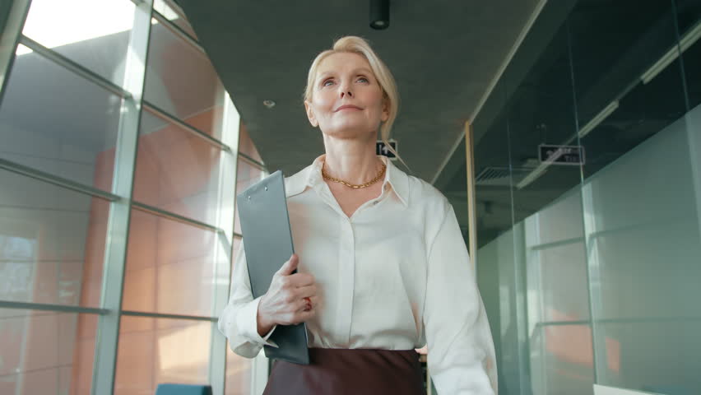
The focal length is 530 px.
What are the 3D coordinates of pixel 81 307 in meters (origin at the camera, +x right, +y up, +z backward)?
(-2.80, -1.15, -5.50)

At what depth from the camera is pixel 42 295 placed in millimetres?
5109

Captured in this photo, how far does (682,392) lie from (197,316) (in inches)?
273

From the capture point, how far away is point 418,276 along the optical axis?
3.09ft

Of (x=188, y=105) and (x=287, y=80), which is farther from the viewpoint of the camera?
(x=188, y=105)

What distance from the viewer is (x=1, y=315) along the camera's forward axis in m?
4.68

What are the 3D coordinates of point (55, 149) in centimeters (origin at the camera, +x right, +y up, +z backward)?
(-305, 50, -546)

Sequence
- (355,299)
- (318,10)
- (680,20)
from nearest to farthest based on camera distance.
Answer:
1. (355,299)
2. (680,20)
3. (318,10)

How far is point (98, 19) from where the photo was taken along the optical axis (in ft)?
19.9

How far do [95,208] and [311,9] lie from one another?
10.8 ft

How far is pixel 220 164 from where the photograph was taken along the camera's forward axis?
8.83 metres

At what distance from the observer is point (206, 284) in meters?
8.45

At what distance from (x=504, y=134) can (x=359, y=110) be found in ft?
13.7

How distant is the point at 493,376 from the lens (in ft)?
2.81

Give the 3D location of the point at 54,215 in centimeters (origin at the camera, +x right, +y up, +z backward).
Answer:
(-302, -18, -539)

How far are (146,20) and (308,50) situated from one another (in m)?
2.43

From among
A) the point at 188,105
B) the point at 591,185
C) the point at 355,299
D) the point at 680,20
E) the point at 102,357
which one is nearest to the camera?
the point at 355,299

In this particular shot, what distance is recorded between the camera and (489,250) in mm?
5211

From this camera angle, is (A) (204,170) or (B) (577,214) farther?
(A) (204,170)

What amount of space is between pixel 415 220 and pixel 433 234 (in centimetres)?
4

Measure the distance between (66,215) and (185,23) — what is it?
11.1ft

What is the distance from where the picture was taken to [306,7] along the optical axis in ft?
15.3

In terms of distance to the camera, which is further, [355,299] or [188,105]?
[188,105]
